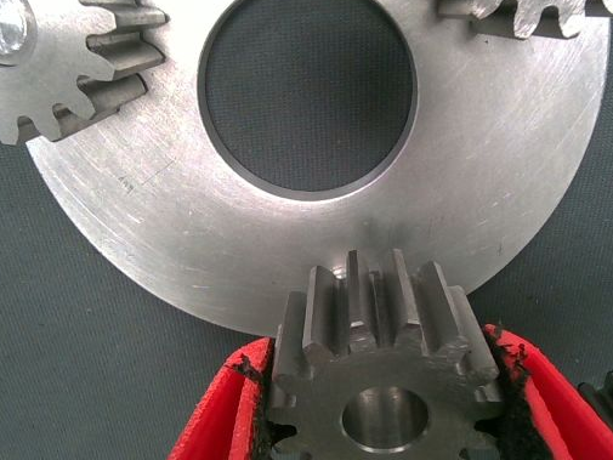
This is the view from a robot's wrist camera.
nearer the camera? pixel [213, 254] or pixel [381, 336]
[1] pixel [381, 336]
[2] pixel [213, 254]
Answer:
1
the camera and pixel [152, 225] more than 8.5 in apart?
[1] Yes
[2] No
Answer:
2
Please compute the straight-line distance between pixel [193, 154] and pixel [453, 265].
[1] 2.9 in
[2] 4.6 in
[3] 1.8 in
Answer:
1
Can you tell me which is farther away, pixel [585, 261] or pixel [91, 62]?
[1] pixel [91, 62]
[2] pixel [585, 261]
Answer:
2
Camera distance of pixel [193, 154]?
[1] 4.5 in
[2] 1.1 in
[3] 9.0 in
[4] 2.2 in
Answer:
1
